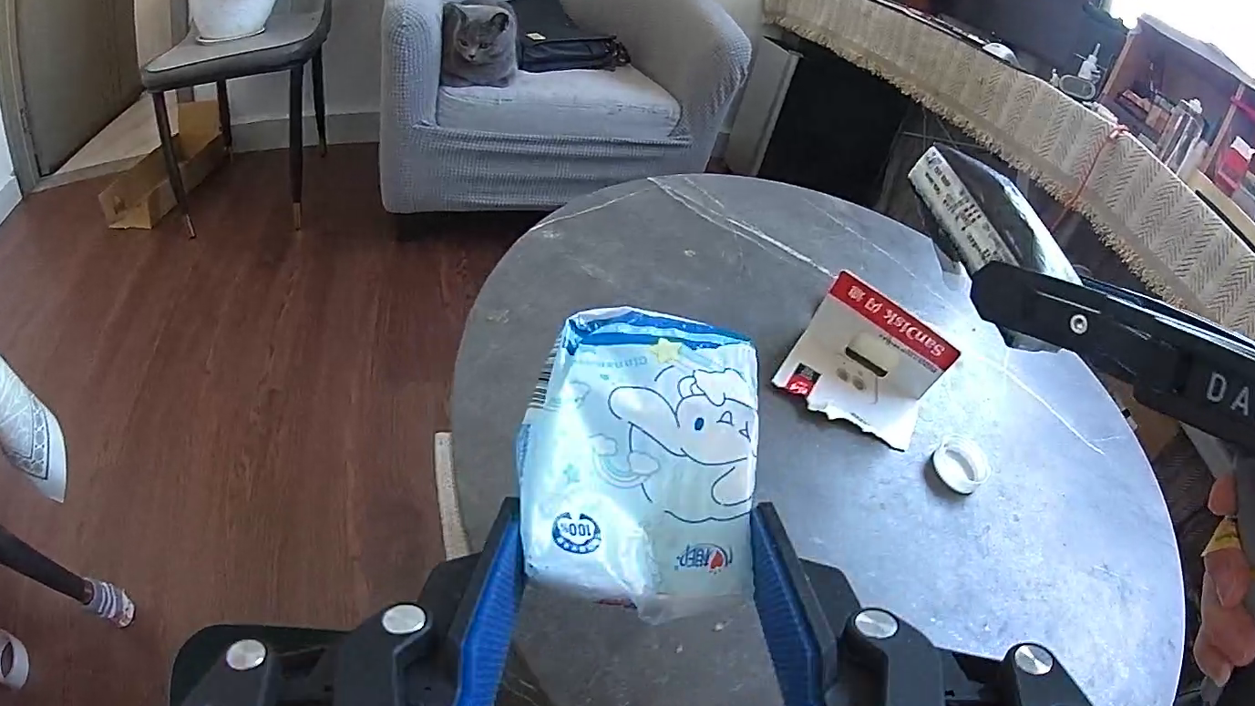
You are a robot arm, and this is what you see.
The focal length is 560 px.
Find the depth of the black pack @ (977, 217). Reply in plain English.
The depth of the black pack @ (977, 217) is 14.9 cm.
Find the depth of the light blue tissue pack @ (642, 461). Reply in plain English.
The depth of the light blue tissue pack @ (642, 461) is 12.3 cm.
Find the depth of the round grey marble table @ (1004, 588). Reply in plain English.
The depth of the round grey marble table @ (1004, 588) is 19.9 cm.
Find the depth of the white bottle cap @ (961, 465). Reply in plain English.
The depth of the white bottle cap @ (961, 465) is 24.5 cm.
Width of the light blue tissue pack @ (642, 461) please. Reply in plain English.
The real-world width of the light blue tissue pack @ (642, 461) is close to 5.4 cm.
